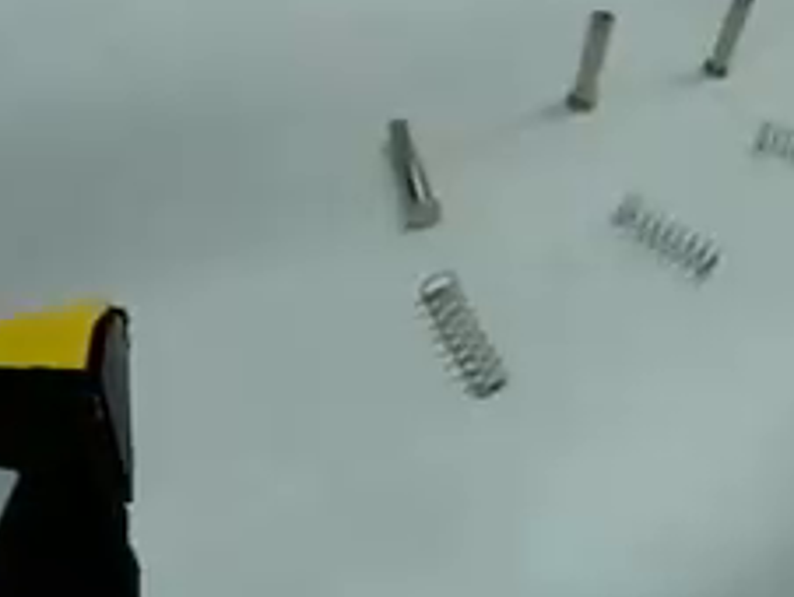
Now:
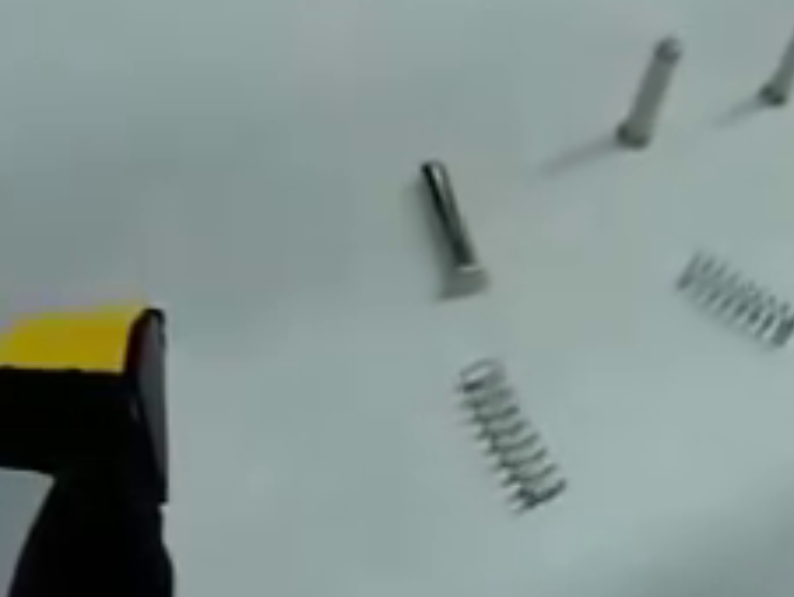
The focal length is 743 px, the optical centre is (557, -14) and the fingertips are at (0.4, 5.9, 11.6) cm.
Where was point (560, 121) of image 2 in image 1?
[515, 93]
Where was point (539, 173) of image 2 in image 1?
[494, 134]
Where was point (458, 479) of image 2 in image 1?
[414, 372]
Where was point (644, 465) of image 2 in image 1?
[580, 371]
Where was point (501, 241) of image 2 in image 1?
[456, 185]
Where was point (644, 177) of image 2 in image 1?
[590, 136]
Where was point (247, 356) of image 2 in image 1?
[226, 292]
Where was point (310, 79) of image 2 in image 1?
[297, 60]
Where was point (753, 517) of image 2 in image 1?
[676, 419]
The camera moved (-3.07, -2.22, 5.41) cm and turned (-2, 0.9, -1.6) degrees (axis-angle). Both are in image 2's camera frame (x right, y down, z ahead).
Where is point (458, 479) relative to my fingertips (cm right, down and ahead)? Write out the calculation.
In image 1: (414, 372)
Lens distortion: too large to triangulate
Estimated depth ≈ 19.9 cm
Right of the camera ≈ -3.2 cm
Down from the camera ≈ 15.8 cm
Offset = (right, down, depth) - fingertips = (-3.2, 15.8, 19.9) - (0.4, 5.9, 11.6) = (-3.6, 9.9, 8.3) cm
Between the fingers? no
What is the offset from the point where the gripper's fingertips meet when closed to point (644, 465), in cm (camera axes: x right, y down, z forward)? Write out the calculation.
In image 1: (580, 371)
Lens distortion: too large to triangulate
Estimated depth ≈ 21.4 cm
Right of the camera ≈ 3.0 cm
Down from the camera ≈ 16.3 cm
Offset = (right, down, depth) - fingertips = (3.0, 16.3, 21.4) - (0.4, 5.9, 11.6) = (2.6, 10.4, 9.8) cm
Between the fingers? no
